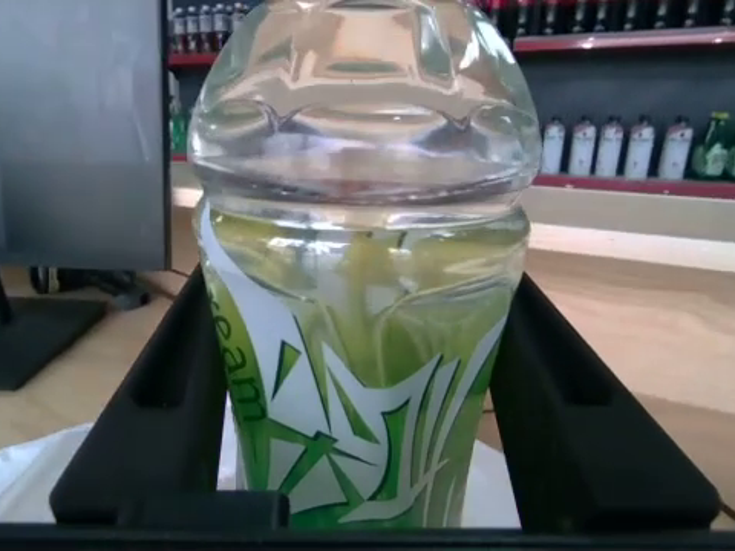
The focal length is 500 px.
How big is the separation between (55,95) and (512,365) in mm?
485

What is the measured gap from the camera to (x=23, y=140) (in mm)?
434

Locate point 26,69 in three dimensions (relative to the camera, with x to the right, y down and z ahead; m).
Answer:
(-0.312, -0.189, 0.424)

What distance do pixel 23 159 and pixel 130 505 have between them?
0.496 metres

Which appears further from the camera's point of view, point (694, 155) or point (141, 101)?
point (694, 155)

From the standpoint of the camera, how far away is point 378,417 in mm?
88

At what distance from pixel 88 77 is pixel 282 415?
45.3 cm

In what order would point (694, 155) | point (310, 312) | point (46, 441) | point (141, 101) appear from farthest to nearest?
point (694, 155) → point (141, 101) → point (46, 441) → point (310, 312)

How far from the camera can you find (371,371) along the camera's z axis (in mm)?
84

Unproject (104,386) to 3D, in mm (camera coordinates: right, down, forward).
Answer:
(-251, 106, 453)

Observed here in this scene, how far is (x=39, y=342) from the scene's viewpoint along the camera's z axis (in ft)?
1.633

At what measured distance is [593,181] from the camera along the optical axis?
68.29 inches

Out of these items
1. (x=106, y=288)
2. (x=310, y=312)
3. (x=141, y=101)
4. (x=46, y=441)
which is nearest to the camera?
(x=310, y=312)

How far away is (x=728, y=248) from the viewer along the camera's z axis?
1.118 ft

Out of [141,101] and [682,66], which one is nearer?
[141,101]

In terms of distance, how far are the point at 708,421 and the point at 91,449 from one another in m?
0.496

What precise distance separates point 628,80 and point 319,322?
2.030m

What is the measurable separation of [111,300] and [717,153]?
1751 mm

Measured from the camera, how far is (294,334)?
0.083 meters

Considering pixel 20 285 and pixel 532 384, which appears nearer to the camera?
pixel 532 384

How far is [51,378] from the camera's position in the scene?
459 millimetres

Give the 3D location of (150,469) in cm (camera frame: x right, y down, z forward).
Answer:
(-3.0, 2.7, 6.7)

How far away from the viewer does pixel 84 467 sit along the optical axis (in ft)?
0.217
